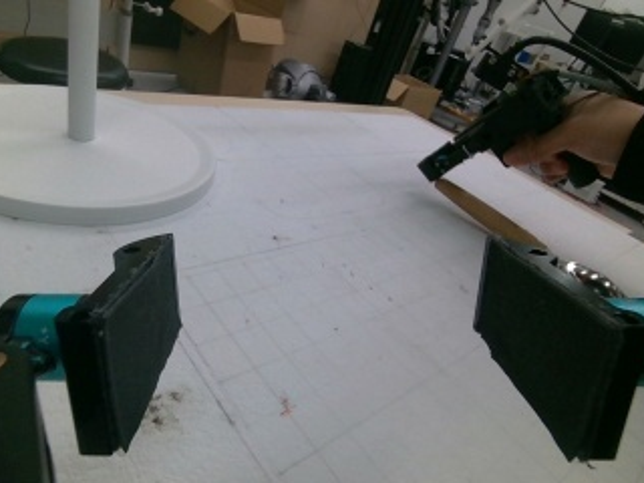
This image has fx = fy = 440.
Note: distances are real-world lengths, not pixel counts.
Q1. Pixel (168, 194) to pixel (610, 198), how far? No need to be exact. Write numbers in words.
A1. three hundred thirty-four centimetres

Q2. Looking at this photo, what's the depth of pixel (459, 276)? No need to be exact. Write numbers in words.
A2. thirty-five centimetres

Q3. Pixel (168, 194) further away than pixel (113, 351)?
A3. yes

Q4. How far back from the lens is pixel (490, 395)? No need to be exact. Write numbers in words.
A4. twenty-five centimetres

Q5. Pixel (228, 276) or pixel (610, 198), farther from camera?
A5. pixel (610, 198)

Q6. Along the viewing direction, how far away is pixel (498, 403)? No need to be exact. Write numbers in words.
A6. twenty-five centimetres

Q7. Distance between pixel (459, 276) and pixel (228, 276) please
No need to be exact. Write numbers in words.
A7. nineteen centimetres

